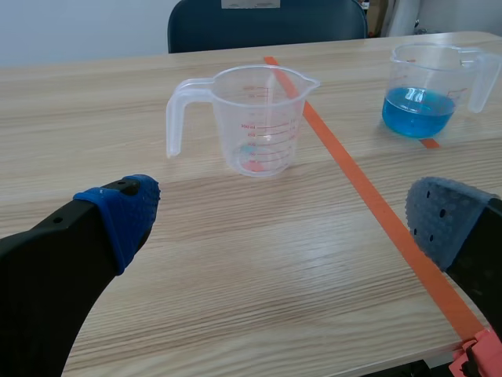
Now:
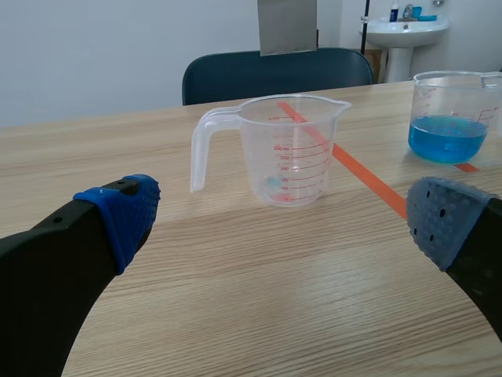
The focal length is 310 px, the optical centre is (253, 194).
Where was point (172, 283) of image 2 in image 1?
[146, 246]
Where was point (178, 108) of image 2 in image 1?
[162, 57]
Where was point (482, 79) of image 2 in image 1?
[459, 55]
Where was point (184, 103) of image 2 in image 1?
[170, 50]
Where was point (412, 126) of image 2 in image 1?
[386, 99]
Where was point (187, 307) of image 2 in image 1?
[158, 267]
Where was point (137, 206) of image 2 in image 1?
on the gripper
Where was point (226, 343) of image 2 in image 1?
[187, 299]
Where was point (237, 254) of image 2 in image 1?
[204, 220]
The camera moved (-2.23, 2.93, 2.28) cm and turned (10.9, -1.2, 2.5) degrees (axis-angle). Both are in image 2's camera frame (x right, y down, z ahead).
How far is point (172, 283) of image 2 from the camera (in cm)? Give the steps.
Match in image 1: (146, 246)
Lens distortion: small
Without the rotation = (146, 246) rotated by (-10.9, 1.2, -2.5) degrees = (152, 314)
Parallax in y = 314 - 283 = 31 px
Pixels from centre = 314 - 194 = 120 px
Depth = (focal length * move down - pixels from centre * move ahead) / parallax = (310 * 2.93 - 120 * 2.28) / 31 = (908.3 - 273.6) / 31 = 634.7 / 31 = 20.5 cm
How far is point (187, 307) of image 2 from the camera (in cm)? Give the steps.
Match in image 1: (158, 267)
Lens distortion: small
Without the rotation = (158, 267) rotated by (-10.9, 1.2, -2.5) degrees = (164, 337)
Parallax in y = 337 - 307 = 30 px
Pixels from centre = 337 - 194 = 143 px
Depth = (focal length * move down - pixels from centre * move ahead) / parallax = (310 * 2.93 - 143 * 2.28) / 30 = (908.3 - 326.04) / 30 = 582.26 / 30 = 19.4 cm
